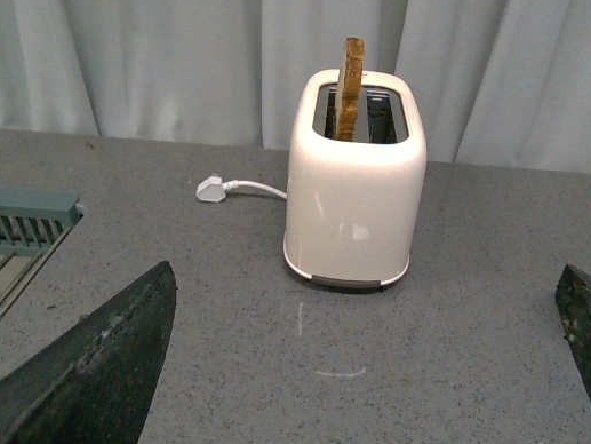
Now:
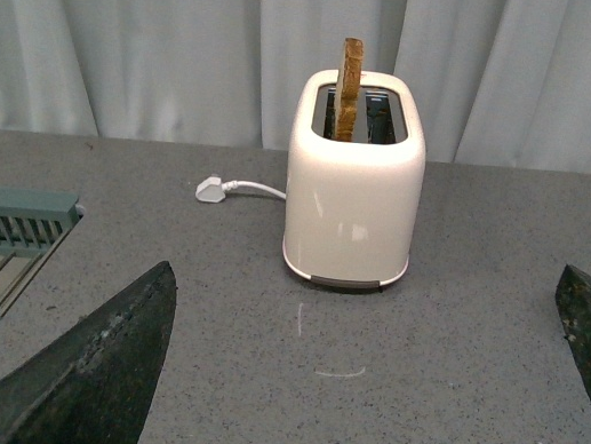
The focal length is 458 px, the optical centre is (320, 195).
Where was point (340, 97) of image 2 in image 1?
[341, 97]
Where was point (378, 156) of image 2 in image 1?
[379, 155]
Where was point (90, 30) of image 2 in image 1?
[91, 29]
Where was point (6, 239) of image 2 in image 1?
[6, 239]
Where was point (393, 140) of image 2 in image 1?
[394, 139]
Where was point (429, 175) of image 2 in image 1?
[429, 175]
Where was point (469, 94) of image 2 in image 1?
[469, 94]
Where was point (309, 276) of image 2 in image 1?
[310, 276]
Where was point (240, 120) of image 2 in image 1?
[241, 120]
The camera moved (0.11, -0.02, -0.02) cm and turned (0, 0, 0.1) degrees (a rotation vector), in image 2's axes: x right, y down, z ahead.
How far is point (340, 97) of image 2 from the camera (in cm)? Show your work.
Same point in image 1: (341, 97)
Lens distortion: small
Without the rotation = (341, 97) rotated by (0, 0, -0.1) degrees = (341, 97)
Shift in x = 341 − 340 = 1 px, too small to triangulate
Estimated depth ≈ 40.4 cm
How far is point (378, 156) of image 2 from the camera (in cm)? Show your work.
Same point in image 1: (379, 155)
Lens distortion: small
Without the rotation = (379, 155) rotated by (0, 0, -0.1) degrees = (379, 155)
Shift in x = 379 − 378 = 1 px, too small to triangulate
Estimated depth ≈ 39.6 cm
